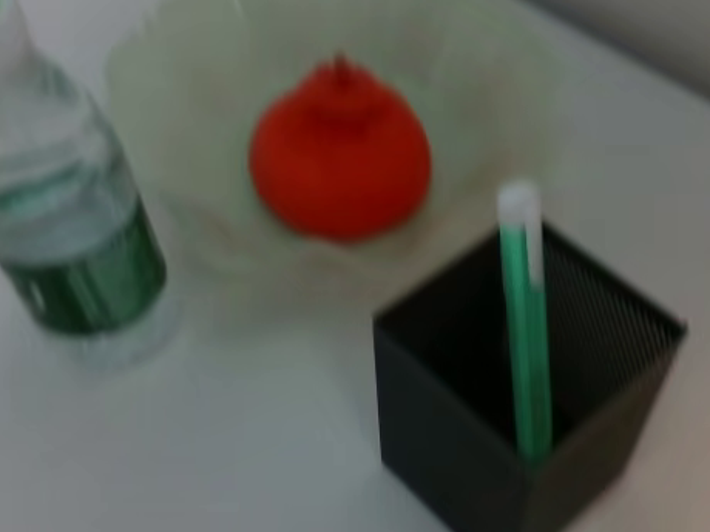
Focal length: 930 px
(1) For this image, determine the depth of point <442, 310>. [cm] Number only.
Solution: 32.0
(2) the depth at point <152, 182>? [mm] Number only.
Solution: 453
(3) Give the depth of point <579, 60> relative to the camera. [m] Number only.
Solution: 0.522
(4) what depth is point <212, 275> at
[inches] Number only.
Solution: 17.5
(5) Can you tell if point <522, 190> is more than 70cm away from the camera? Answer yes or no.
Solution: No.
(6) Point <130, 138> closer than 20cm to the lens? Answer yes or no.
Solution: No.
